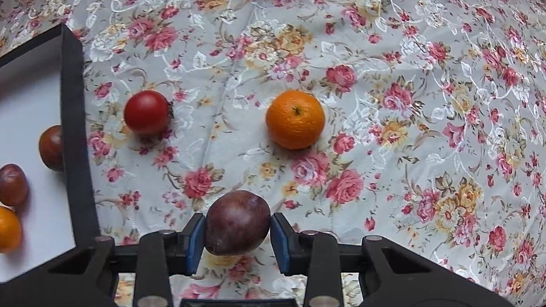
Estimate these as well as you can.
Q1. Someone behind the camera is looking at the tomato located at (x=148, y=111). Which way should they turn their head to see the orange located at (x=294, y=118), right or left?
A: right B: left
A1. A

Q2. If a person has spotted the tomato located at (x=148, y=111), is looking rightward in the picture the right advice for finding the orange located at (x=294, y=118)?
A: no B: yes
A2. B

Q3. To blur out the part of the cloth located at (x=420, y=45) for privacy, which half of the image should I blur, right or left?
A: left B: right
A3. B

